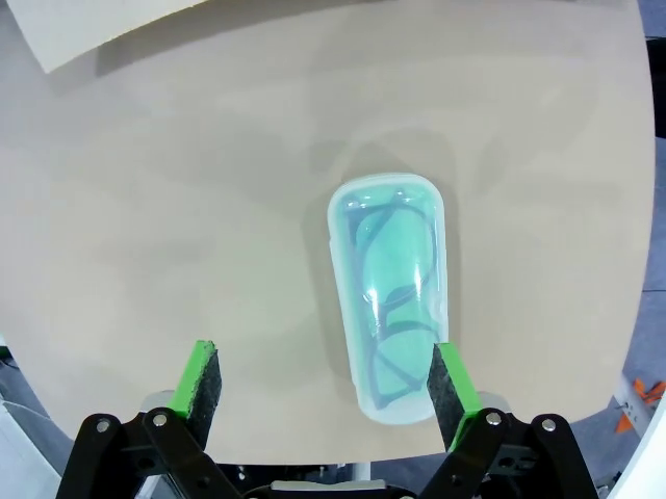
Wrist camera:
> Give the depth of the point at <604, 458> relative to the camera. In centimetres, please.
Close to 140.6 cm.
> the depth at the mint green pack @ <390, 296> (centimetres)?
Looks like 21.0 cm.
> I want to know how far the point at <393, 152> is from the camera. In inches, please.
Maybe 7.8 in.
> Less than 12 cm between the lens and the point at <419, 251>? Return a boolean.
false
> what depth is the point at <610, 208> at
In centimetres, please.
The point at <610, 208> sits about 19.6 cm away.
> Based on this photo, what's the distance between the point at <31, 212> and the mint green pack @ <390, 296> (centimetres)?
The distance is about 27.8 cm.
